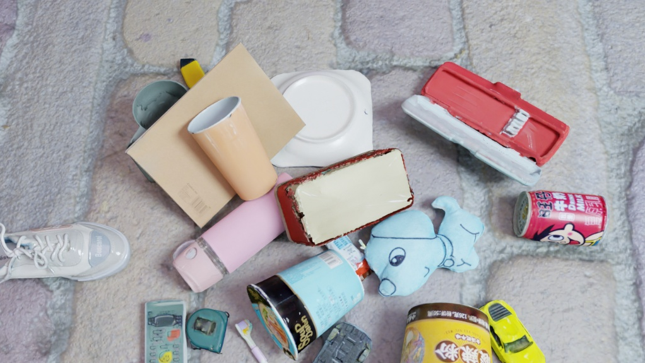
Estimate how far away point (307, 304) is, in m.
0.68
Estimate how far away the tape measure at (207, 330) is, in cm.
77.0
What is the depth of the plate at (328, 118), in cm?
85.1
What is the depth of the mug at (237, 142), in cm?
75.9
